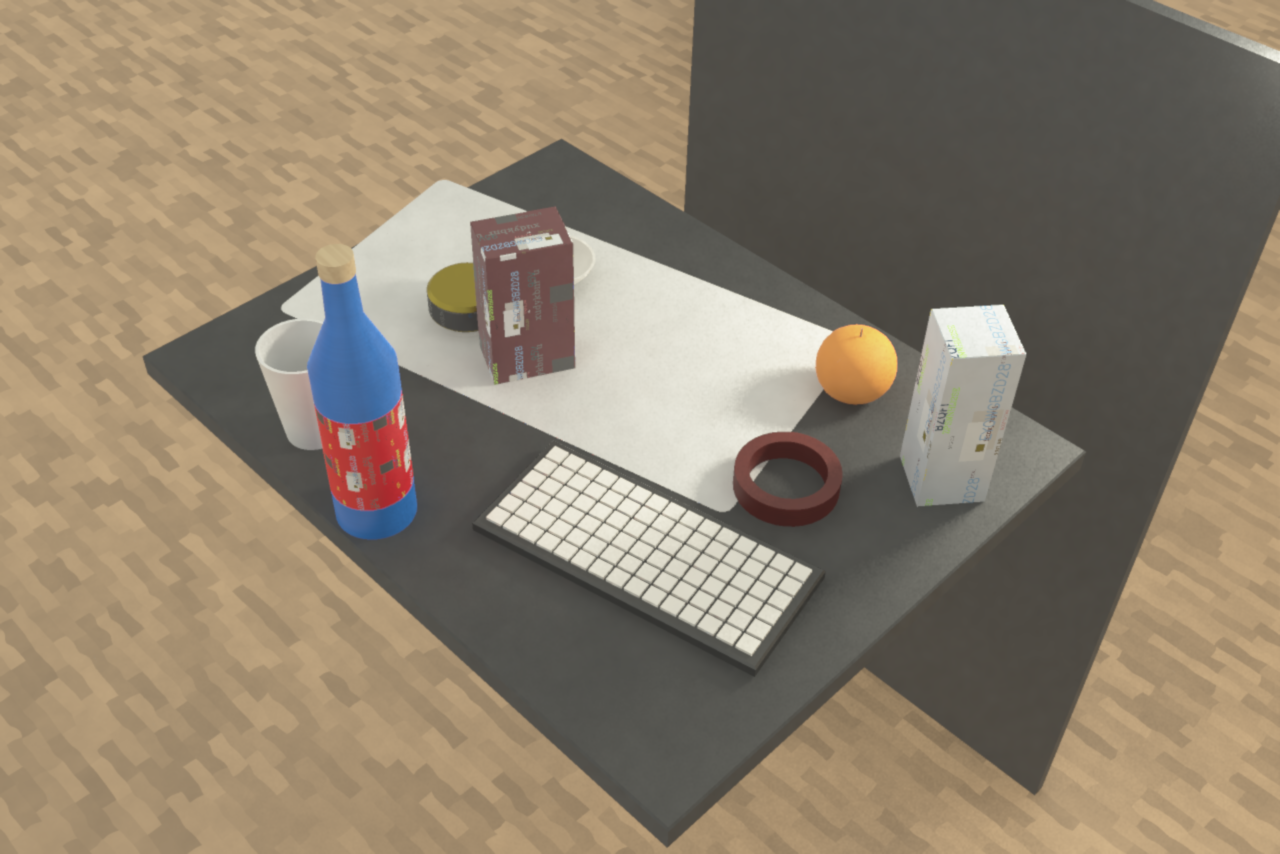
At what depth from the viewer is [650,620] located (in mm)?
1244

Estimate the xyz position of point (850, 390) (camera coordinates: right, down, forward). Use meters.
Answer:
(0.210, -0.036, 1.410)

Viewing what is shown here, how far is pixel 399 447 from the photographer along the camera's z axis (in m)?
1.255

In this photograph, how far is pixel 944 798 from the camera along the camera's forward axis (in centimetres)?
218.3

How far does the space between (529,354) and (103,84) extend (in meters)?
2.608

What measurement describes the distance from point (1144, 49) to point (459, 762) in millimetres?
1435

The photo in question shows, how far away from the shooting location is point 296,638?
2.375m

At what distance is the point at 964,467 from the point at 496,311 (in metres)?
0.475

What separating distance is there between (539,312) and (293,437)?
0.271 meters

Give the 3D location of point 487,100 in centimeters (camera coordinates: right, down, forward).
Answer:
(-38.5, -82.5, 357.6)

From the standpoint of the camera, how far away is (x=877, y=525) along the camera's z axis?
1.335 metres

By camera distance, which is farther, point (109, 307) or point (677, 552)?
point (109, 307)

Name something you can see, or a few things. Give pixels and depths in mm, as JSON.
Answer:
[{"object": "box", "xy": [524, 294], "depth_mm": 1391}, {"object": "bottle", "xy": [359, 408], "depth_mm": 1194}]

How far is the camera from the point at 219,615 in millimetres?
2406

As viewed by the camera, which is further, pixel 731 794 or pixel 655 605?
pixel 731 794

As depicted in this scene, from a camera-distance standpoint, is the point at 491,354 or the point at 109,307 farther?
the point at 109,307

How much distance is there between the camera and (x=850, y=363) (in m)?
1.400

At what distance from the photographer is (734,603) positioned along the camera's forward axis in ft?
4.082
